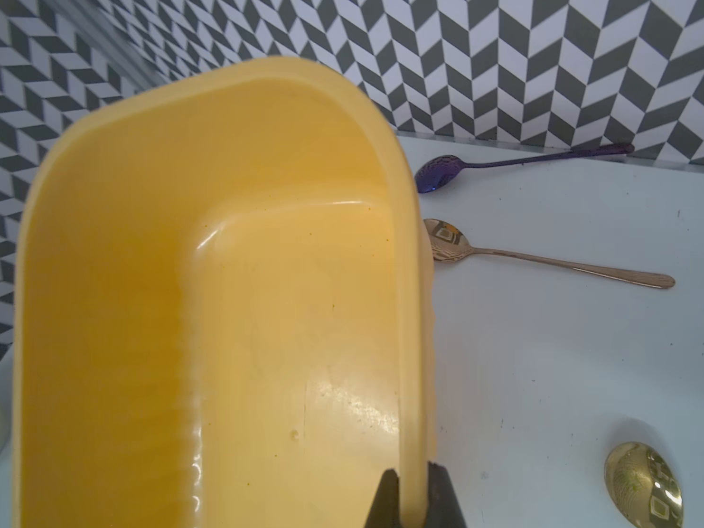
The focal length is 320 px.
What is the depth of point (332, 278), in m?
0.144
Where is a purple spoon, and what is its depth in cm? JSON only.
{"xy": [507, 161], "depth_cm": 32.6}
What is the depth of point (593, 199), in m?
0.291
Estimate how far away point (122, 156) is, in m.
0.121
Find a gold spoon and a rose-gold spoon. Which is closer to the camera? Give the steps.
Gold spoon: pixel (646, 487), depth ≈ 19.7 cm
Rose-gold spoon: pixel (541, 257), depth ≈ 28.2 cm
Depths: 19.7 < 28.2
Closer: gold spoon
